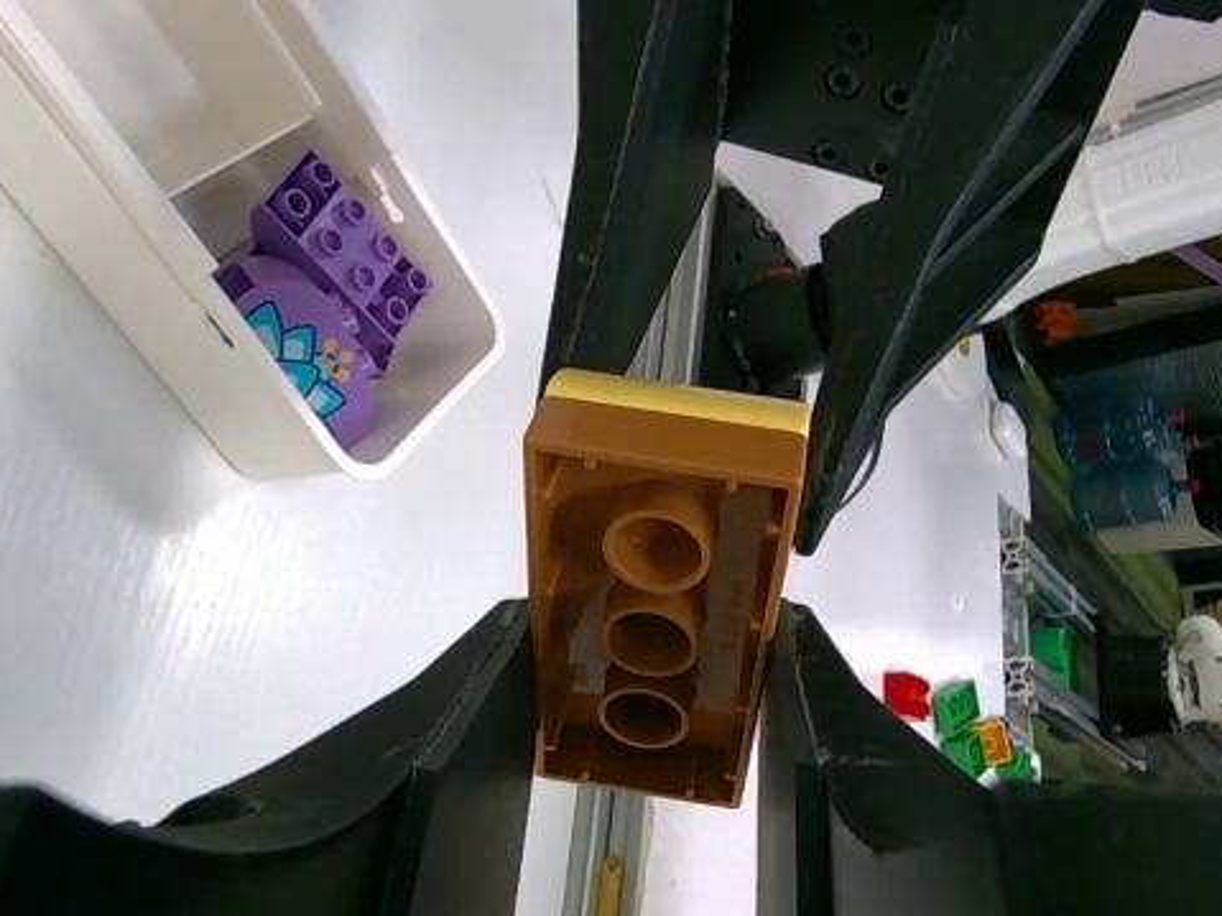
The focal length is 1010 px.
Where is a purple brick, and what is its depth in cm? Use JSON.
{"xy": [315, 223], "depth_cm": 33.1}
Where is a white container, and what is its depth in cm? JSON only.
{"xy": [126, 57], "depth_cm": 32.8}
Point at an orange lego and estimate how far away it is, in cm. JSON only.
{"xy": [664, 486], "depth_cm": 11.9}
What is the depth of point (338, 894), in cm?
6.5
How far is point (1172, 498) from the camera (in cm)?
397.5
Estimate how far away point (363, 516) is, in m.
0.382
